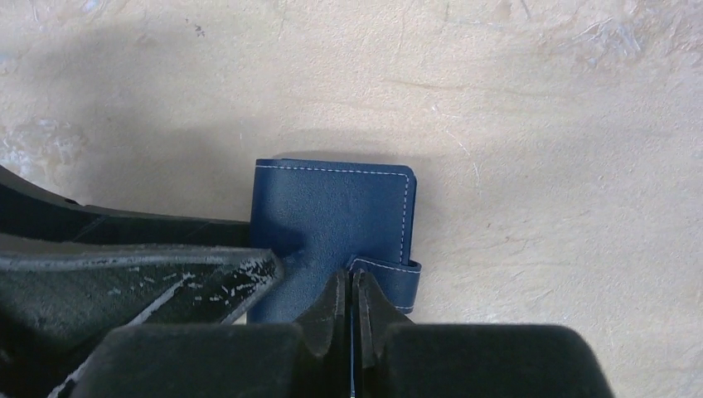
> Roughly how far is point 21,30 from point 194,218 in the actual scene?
around 13.5 cm
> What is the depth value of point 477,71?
around 17.5 cm
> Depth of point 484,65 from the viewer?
around 17.4 cm
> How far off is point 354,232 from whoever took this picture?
around 15.7 cm
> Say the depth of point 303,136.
around 17.9 cm
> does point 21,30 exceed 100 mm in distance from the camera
yep
